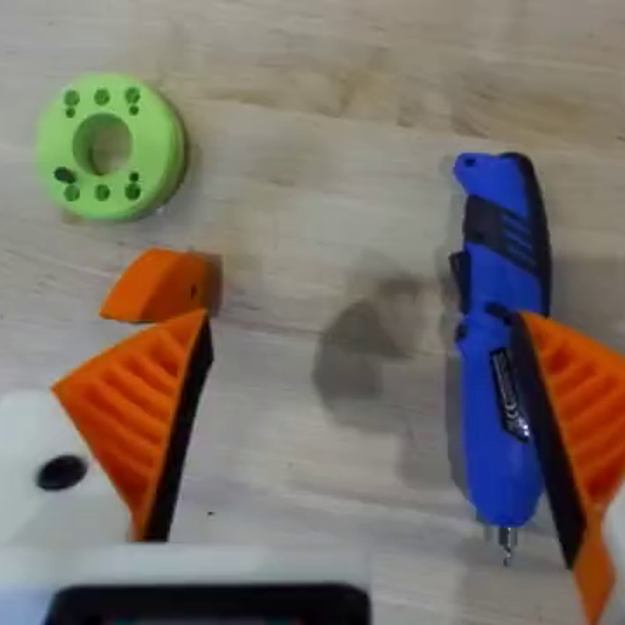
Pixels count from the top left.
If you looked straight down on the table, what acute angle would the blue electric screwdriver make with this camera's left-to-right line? 89 degrees
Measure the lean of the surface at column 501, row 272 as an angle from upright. 81 degrees
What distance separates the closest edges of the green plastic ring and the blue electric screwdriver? 16 centimeters
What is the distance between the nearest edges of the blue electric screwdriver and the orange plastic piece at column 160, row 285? 14 centimeters
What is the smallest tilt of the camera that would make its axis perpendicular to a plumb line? 80 degrees
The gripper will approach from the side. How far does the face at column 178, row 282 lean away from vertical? 5 degrees
